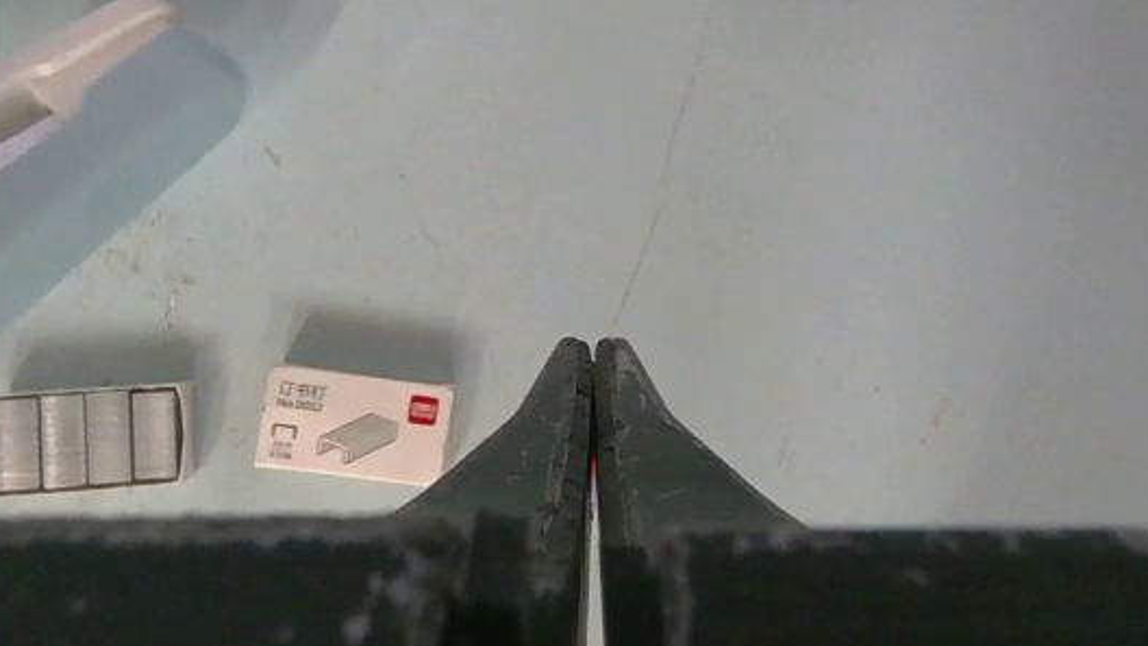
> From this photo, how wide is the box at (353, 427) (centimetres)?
2.9 centimetres.
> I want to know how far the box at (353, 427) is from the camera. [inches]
10.8 inches.
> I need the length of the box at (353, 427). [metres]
0.053 metres.
